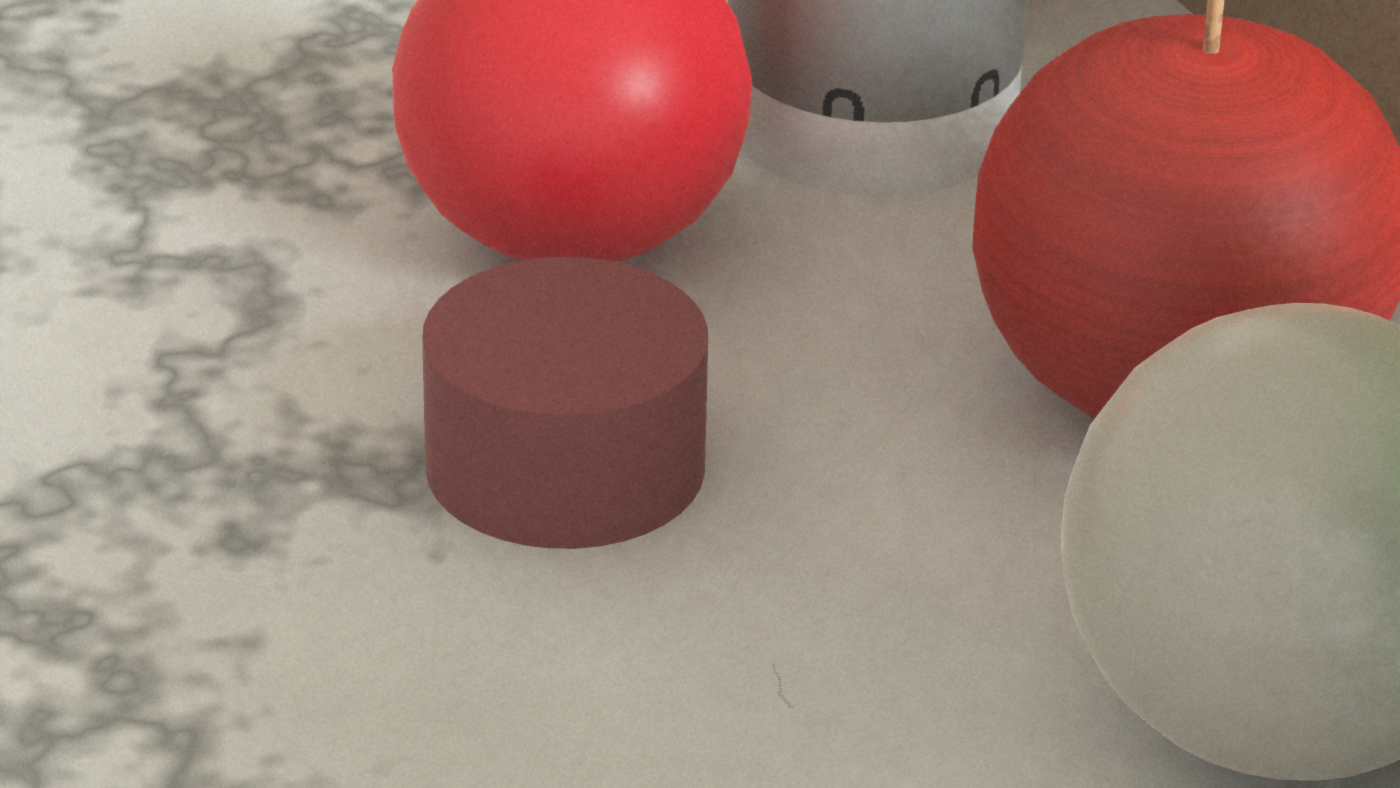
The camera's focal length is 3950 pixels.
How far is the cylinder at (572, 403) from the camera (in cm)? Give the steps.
Actual size ≈ 4.3 cm
Edge pixels: (424, 403), (706, 403)
Apparent size = 706 - 424 = 282 px
Depth = focal length * actual size / apparent size = 3950 * 4.3 / 282 = 60.2 cm
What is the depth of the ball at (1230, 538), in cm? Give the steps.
Actual size ≈ 6.2 cm
Edge pixels: (1230, 314), (1230, 768)
Apparent size = 768 - 314 = 454 px
Depth = focal length * actual size / apparent size = 3950 * 6.2 / 454 = 53.9 cm
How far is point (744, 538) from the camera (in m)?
0.61
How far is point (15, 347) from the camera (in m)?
0.65
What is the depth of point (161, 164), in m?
0.70
